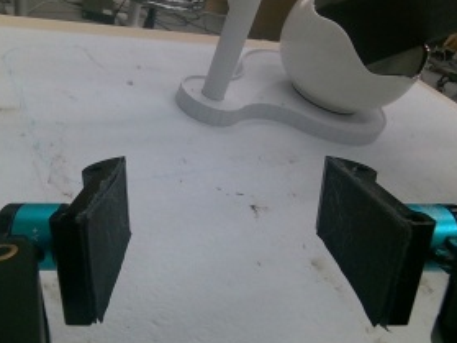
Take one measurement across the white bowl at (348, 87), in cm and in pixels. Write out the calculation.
True size ≈ 12.4 cm
Opposite edges: (284, 25), (401, 94)
Size in the image = √((401 - 284)² + (94 - 25)²) = 136 px
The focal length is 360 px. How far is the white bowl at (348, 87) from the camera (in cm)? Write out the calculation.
Depth = focal length · true size / size in the image = 360 · 12.4 / 136 = 32.8 cm
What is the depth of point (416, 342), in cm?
19.1
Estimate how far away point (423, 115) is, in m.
0.471
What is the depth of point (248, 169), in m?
0.262
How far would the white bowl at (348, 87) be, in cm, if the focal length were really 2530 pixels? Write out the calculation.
Depth = focal length · true size / size in the image = 2530 · 12.4 / 136 = 230.7 cm
